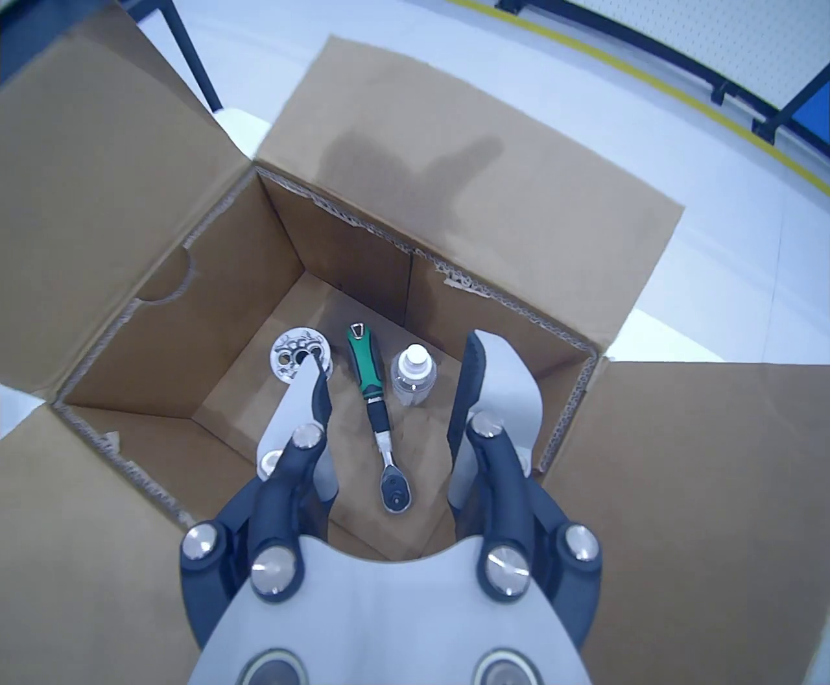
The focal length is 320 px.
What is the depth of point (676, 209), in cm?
21.5
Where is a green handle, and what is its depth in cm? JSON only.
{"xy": [377, 416], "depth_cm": 32.9}
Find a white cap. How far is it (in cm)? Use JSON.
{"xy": [412, 376], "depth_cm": 24.4}
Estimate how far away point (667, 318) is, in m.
1.103
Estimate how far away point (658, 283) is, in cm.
114.7
